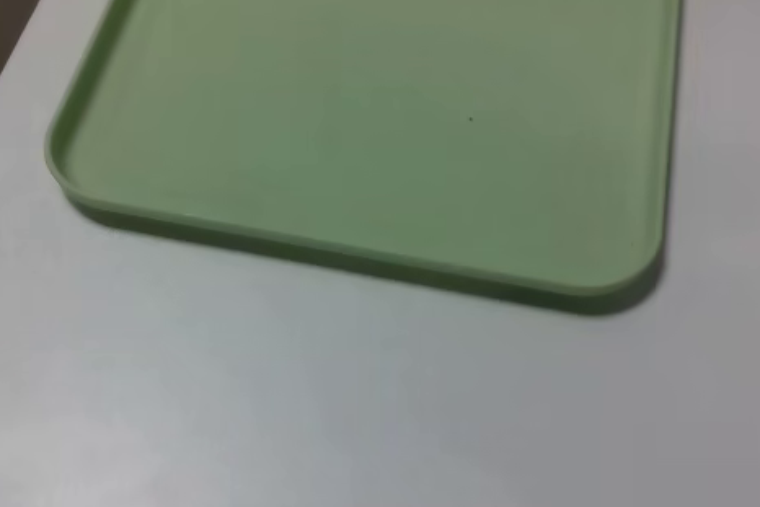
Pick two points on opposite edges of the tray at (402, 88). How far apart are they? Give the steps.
Real span ≈ 26.7 cm
Opposite edges: (80, 67), (672, 106)
Apparent span = √((672 - 80)² + (106 - 67)²) = 593 px
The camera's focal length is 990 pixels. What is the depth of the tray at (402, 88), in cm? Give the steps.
Depth = focal length × real span / apparent span = 990 × 26.7 / 593 = 44.6 cm
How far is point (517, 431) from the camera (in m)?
0.370
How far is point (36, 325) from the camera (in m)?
0.395
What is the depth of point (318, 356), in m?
0.387
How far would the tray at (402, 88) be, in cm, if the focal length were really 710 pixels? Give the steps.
Depth = focal length × real span / apparent span = 710 × 26.7 / 593 = 32.0 cm
